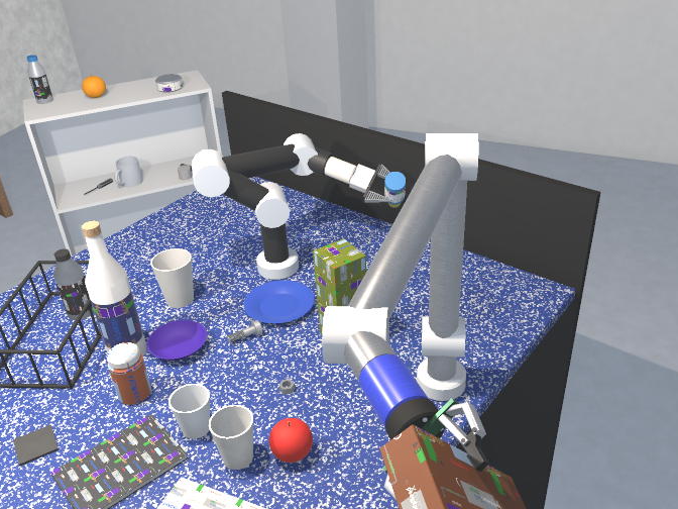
In camera coordinates, the bowl seen at column 177, row 339 has a depth of 142.6 cm.
Measured point to point, pixel column 451, row 350 and the cup seen at column 233, row 425 are 39.2 cm apart.
Comparing the bottle seen at column 71, row 285 and the cup seen at column 233, row 425, the more distant object is the bottle.
The image puts pixel column 451, row 350 at a depth of 119.0 cm.
Measured from the camera, pixel column 363, row 373 is 75.7 cm away.
